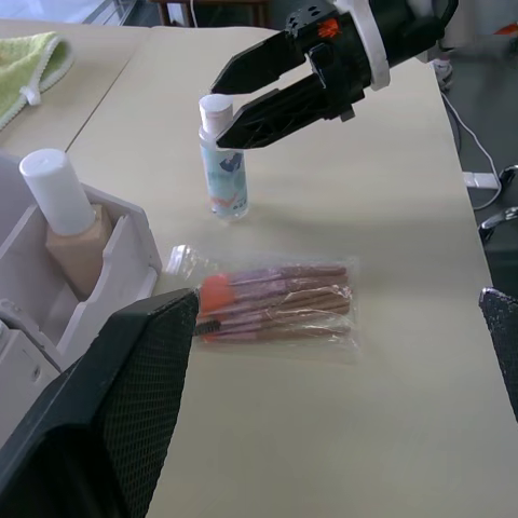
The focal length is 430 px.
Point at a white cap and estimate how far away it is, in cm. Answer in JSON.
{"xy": [46, 169], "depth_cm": 21.1}
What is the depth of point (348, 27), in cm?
24.1
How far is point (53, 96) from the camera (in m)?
0.466
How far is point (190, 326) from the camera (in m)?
0.096
